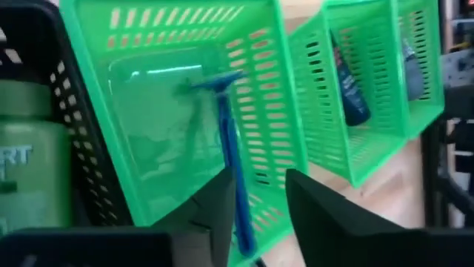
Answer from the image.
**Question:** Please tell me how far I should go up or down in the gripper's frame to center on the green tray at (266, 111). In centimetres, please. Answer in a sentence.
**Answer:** Shift 1.3 cm up to line up.

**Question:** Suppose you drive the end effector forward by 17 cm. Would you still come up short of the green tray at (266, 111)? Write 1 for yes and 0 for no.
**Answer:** 0

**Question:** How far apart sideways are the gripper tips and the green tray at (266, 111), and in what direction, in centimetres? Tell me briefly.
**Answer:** 1.0 cm to the right, approximately.

